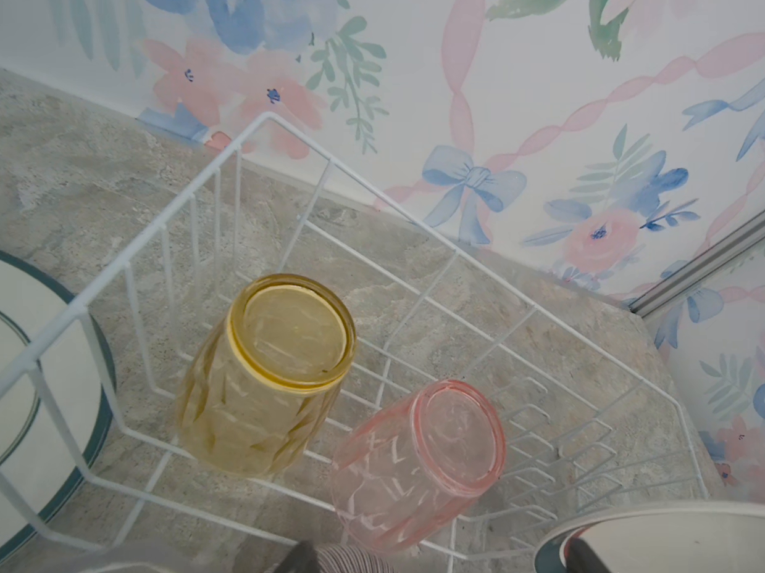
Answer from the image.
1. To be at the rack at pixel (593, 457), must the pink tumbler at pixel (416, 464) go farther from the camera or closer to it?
Farther.
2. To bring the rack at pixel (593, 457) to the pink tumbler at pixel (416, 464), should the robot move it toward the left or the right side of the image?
Left.
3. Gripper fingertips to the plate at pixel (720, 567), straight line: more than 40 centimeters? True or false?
False.
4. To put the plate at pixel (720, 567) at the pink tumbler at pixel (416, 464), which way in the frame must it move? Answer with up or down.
Up.
